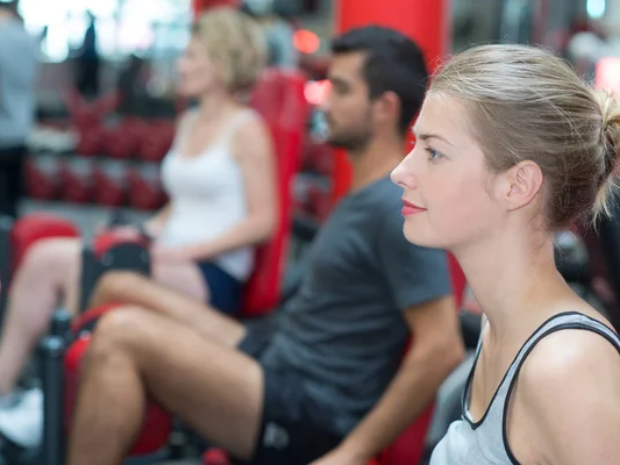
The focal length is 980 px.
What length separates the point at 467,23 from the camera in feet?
43.6

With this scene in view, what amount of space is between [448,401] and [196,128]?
1.26 meters

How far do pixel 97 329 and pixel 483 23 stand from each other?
42.5 feet

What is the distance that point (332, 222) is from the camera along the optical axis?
1907 mm

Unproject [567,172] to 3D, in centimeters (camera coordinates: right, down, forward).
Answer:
(28, -7, 108)

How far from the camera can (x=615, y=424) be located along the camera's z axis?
0.92 m

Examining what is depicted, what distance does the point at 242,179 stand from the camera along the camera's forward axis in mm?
2697

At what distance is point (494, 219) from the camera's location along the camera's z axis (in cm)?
111

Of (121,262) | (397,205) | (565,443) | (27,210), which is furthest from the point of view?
(27,210)

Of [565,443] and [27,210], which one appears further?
[27,210]

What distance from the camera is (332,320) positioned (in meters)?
1.88

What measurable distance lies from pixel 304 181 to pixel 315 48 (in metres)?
8.86

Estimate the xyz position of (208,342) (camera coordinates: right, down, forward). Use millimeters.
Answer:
(-194, 210, 1884)

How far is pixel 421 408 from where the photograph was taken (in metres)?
1.67

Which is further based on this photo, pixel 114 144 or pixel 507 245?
pixel 114 144

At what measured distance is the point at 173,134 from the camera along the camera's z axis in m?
7.96

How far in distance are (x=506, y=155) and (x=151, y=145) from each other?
6.87 m

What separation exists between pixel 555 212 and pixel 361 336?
793 millimetres

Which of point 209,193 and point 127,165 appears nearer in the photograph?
point 209,193

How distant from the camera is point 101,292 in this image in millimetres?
2398

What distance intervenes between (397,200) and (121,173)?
5680mm

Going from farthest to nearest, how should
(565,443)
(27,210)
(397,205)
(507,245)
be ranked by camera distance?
(27,210) → (397,205) → (507,245) → (565,443)

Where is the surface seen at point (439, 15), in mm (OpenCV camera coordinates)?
(383, -644, 2914)
